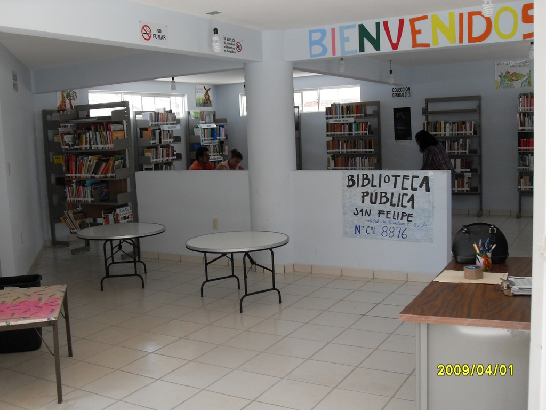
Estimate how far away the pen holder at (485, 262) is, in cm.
297.0
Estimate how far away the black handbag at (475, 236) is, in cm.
313.6
